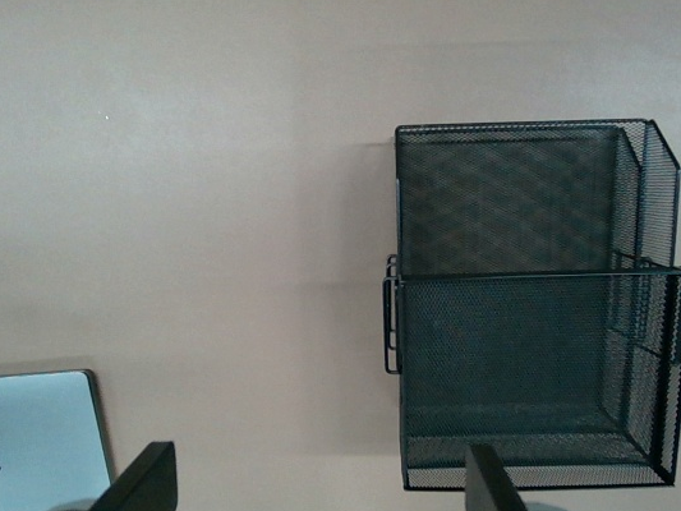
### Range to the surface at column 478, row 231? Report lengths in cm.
55.3 cm

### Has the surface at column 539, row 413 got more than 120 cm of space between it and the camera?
no

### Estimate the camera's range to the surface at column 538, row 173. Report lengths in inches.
21.2 in

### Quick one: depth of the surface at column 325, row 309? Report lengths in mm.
581 mm

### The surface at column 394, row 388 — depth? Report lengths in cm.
58.9 cm

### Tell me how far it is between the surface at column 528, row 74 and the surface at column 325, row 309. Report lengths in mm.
342 mm

